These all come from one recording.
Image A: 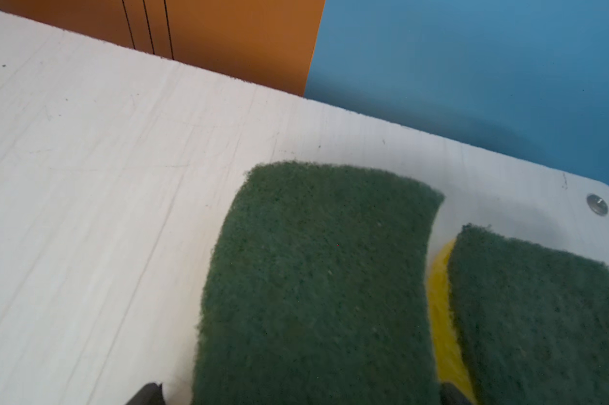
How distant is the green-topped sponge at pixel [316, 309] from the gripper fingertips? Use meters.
about 0.024 meters
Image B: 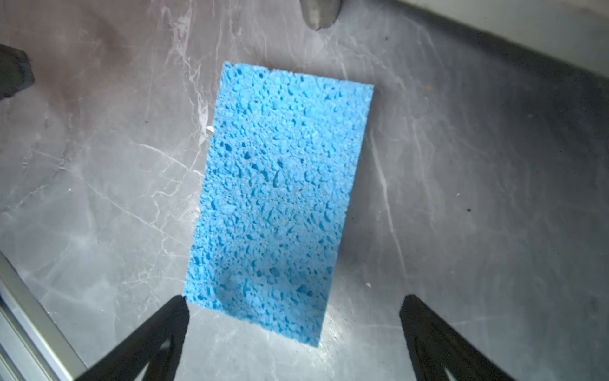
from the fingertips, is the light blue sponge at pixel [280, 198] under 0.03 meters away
nope
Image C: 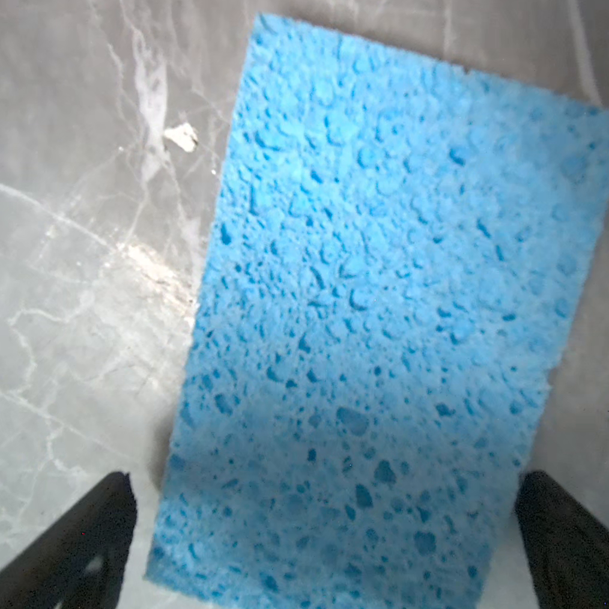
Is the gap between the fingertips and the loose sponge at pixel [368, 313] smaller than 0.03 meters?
nope
